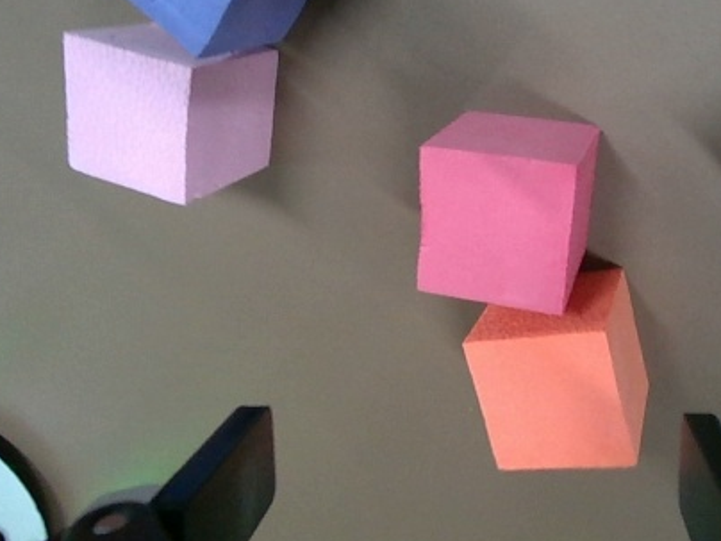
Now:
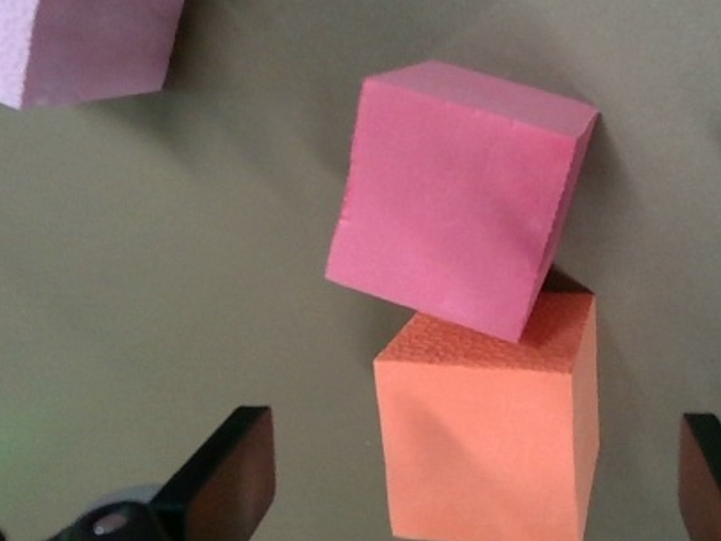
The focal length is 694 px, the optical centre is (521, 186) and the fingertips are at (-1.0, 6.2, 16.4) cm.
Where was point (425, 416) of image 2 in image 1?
[506, 379]
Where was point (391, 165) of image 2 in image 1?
[450, 203]
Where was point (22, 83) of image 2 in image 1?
[183, 186]
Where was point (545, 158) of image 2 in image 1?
[557, 181]
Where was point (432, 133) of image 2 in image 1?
[474, 176]
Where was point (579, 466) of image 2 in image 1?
[625, 400]
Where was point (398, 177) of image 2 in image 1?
[456, 211]
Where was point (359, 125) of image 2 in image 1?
[422, 179]
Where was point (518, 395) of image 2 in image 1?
[570, 353]
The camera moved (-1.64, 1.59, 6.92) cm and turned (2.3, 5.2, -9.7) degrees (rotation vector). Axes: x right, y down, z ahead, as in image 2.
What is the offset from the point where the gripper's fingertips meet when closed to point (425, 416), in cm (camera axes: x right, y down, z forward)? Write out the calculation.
Match in image 1: (506, 379)
Lens distortion: small
With the camera's turn undone = (506, 379) rotated by (-2.3, -5.2, 9.7) degrees = (407, 400)
Disparity in x = 407 - 425 = -18 px
Pixels from centre = 407 - 521 = -114 px
Depth = (focal length × move right - pixels from centre × move ahead) / disparity = (694 × (-1.64) - (-114) × 6.92) / (-18) = (-1138.16 - (-788.88)) / (-18) = -349.28 / (-18) = 19.4 cm
Right of the camera = (x - centre x) × depth / focal length = (425 - 521) × 19.4 / 694 = -2.7 cm
Down from the camera = (y - centre y) × depth / focal length = (416 - 186) × 19.4 / 694 = 6.4 cm
From the fingertips = (right, down, depth) - fingertips = (-2.7, 6.4, 19.4) - (-1.0, 6.2, 16.4) = (-1.7, 0.2, 3.0) cm
Between the fingers? no
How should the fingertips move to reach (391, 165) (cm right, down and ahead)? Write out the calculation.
Match in image 1: (450, 203)
Lens distortion: small
With the camera's turn undone = (450, 203) rotated by (-2.3, -5.2, 9.7) degrees = (381, 213)
Disparity in y = 213 - 165 = 48 px
Pixels from centre = 213 - 186 = 27 px
Depth = (focal length × move down - pixels from centre × move ahead) / disparity = (694 × 1.59 - 27 × 6.92) / 48 = (1103.46 - 186.84) / 48 = 916.62 / 48 = 19.1 cm
Right of the camera = (x - centre x) × depth / focal length = (391 - 521) × 19.1 / 694 = -3.6 cm
Down from the camera = (y - centre y) × depth / focal length = (165 - 186) × 19.1 / 694 = -0.6 cm
From the fingertips = (right, down, depth) - fingertips = (-3.6, -0.6, 19.1) - (-1.0, 6.2, 16.4) = (-2.6, -6.8, 2.7) cm
Between the fingers? no
